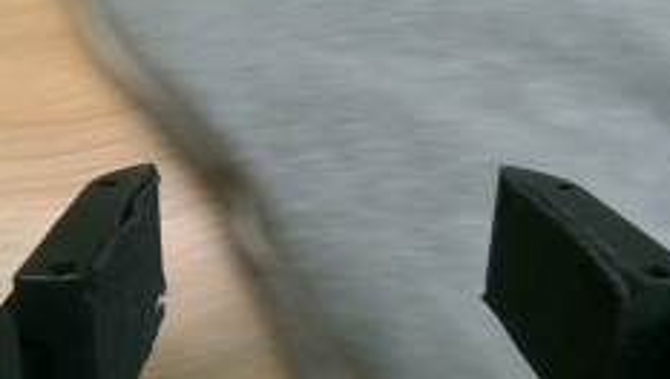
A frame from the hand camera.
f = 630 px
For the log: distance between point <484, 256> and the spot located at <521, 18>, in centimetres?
around 8.3 centimetres
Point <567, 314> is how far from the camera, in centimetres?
around 8.2 centimetres
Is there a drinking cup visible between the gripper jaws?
No, there is no drinking cup visible between the gripper jaws.
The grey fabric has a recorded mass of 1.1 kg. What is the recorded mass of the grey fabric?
1.1 kg
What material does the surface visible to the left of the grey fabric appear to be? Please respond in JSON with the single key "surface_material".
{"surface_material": "wood"}
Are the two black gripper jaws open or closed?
The gripper jaws are open.
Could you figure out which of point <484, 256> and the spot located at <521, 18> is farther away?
the spot located at <521, 18>
